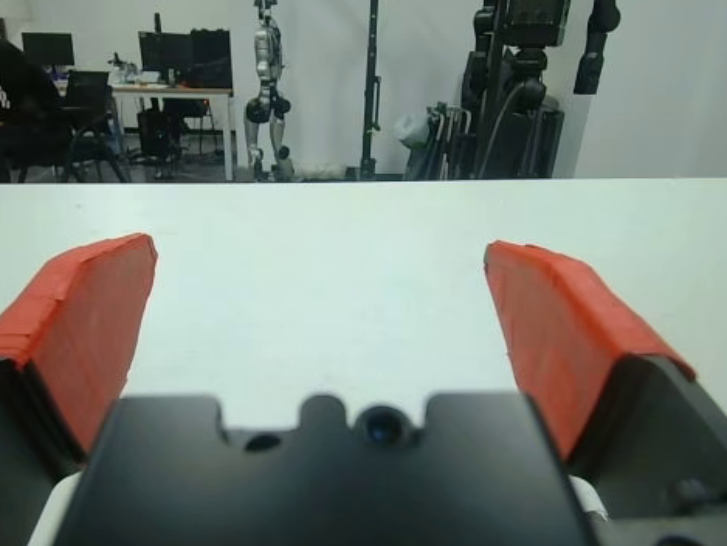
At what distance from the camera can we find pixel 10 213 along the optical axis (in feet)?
1.708

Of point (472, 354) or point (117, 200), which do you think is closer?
point (472, 354)

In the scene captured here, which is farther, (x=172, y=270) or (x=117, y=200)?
(x=117, y=200)

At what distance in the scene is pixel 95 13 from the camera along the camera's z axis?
3944mm

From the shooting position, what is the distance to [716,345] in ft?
1.019

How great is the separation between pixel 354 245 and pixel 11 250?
12.67 inches

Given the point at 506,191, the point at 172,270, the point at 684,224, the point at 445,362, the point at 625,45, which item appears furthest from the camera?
the point at 625,45

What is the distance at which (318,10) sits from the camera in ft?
10.251

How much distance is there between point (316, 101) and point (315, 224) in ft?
10.018

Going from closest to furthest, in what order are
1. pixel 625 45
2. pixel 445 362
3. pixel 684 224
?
pixel 445 362 < pixel 684 224 < pixel 625 45

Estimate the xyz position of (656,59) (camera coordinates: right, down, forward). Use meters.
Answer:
(1.663, -1.212, 2.844)

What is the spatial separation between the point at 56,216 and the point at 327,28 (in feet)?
10.068

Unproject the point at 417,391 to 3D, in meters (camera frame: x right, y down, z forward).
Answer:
(0.028, 0.062, 0.245)

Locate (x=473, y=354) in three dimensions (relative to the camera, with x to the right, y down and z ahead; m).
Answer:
(0.065, 0.049, 0.284)

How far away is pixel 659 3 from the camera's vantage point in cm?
274.4

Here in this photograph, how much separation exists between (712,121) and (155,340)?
3.538 metres

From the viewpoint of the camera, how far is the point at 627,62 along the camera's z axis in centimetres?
286.6

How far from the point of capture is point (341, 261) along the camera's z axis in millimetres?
423

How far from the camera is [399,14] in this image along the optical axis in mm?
3148

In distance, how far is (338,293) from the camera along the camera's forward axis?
35.5 centimetres

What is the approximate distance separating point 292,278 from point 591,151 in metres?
3.145

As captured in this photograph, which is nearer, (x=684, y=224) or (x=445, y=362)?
(x=445, y=362)

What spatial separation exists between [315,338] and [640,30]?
129.36 inches
